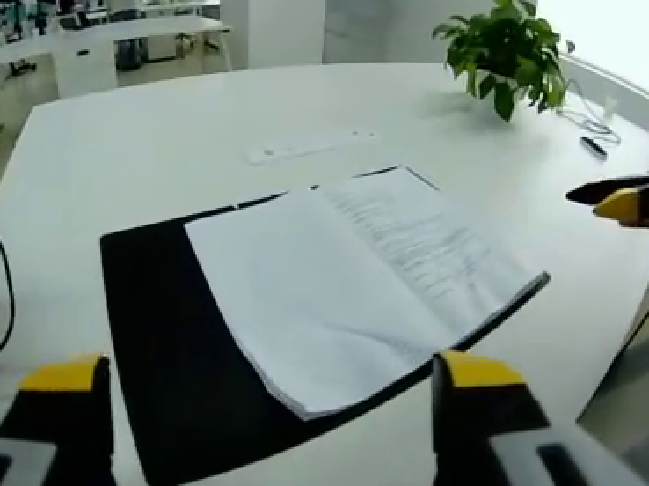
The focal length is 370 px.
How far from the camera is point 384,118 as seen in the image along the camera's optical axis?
82.1 cm

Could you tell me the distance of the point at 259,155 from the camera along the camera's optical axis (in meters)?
0.613

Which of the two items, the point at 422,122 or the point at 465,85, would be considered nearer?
the point at 422,122

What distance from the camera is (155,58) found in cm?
416.4

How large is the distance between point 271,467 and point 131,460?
0.351ft

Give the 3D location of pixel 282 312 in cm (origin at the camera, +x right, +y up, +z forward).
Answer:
(-4.0, -6.8, 35.8)

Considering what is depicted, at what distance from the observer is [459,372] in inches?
3.92

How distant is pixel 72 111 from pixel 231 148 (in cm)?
50.4

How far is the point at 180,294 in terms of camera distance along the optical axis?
360 millimetres

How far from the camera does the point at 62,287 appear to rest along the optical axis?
13.17 inches

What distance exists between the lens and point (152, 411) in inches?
10.18

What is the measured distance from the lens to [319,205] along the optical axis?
0.499 meters

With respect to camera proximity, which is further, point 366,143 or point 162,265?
point 366,143

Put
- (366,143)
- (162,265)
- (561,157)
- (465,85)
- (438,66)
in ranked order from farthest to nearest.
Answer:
(438,66), (465,85), (561,157), (366,143), (162,265)

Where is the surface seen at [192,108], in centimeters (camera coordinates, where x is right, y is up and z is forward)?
(-30.2, 30.9, 77.8)

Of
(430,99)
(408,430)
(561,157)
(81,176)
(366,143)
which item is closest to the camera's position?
(408,430)

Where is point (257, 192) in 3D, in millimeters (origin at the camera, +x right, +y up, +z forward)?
(-96, 72, 524)

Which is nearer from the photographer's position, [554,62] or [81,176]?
[81,176]

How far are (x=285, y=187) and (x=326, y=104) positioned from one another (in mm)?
412

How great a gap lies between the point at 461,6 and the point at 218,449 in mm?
3018

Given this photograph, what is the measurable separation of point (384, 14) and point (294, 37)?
0.881 metres

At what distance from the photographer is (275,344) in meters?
0.329

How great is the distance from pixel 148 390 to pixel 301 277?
19.5cm
